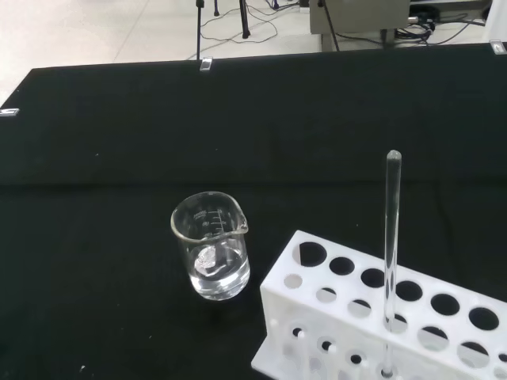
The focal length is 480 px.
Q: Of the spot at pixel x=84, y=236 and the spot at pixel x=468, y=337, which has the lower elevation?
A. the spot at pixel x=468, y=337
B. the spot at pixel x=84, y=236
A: B.
